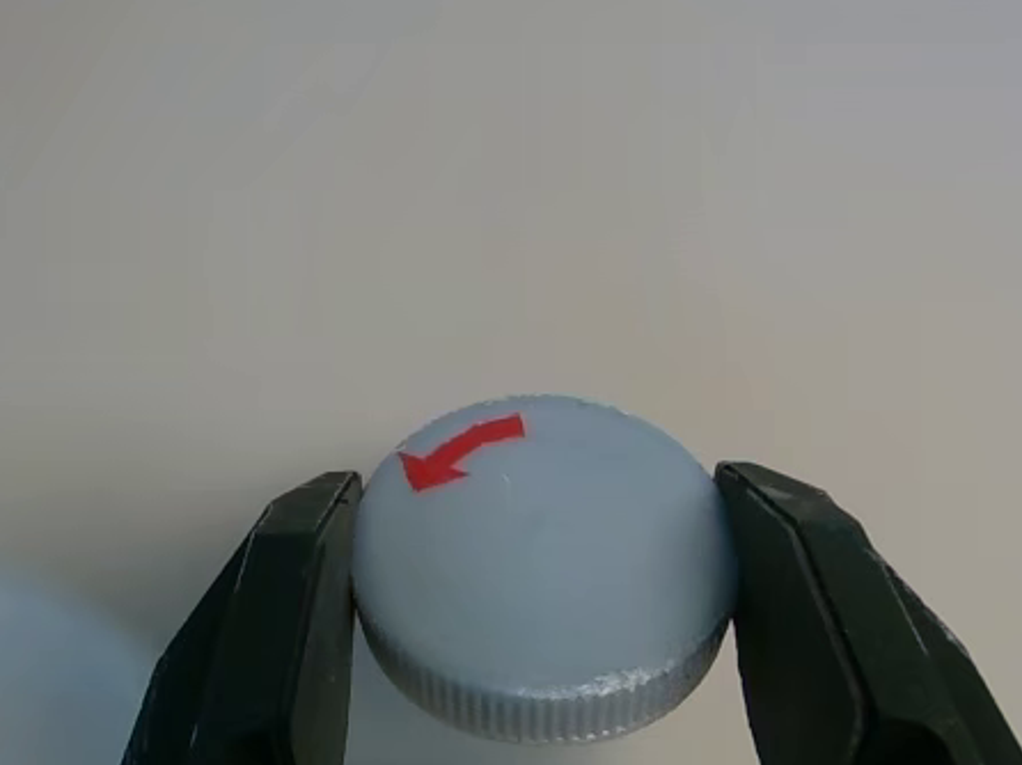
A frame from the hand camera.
### Across, is the cap near (544, 562) bigger than 9 cm?
Nope.

### Depth to the cap near (544, 562), please.
11.1 cm.

